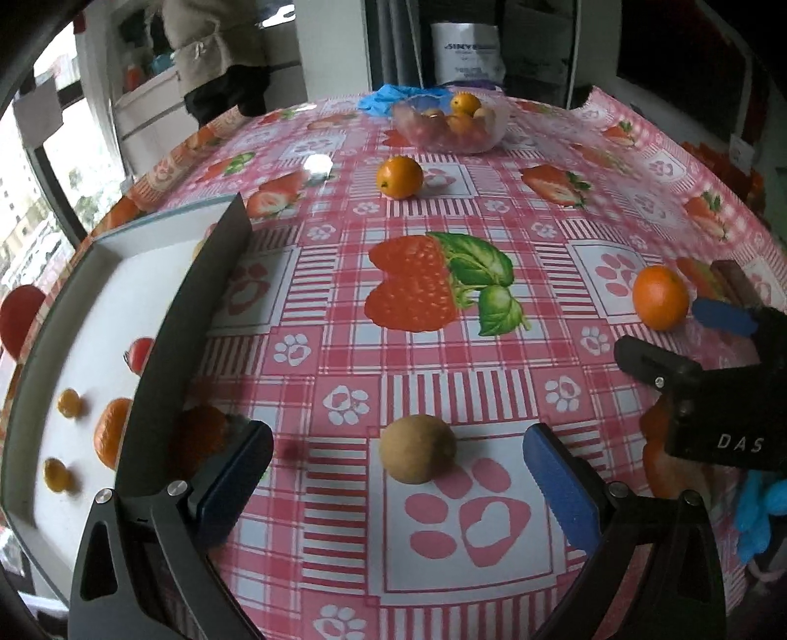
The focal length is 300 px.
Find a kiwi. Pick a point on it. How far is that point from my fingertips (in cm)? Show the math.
Where the fingertips would meet: at (396, 415), depth ≈ 13.1 cm
Kiwi: at (418, 449), depth ≈ 9.2 cm
Forward = object depth - fingertip depth = 9.2 - 13.1 = -3.9 cm
Right of the fingertips ≈ 0.7 cm
Down from the fingertips ≈ 0.1 cm
Total distance = √(forward² + right² + down²) = √((-3.9)² + 0.7² + 0.1²) = 4.0 cm
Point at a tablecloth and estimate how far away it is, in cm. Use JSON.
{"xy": [492, 236], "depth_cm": 18.4}
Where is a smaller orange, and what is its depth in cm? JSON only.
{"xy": [400, 177], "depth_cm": 19.2}
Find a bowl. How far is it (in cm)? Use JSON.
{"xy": [450, 125], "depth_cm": 22.4}
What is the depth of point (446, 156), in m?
0.262
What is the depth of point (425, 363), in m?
0.135
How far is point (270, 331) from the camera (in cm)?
14.9
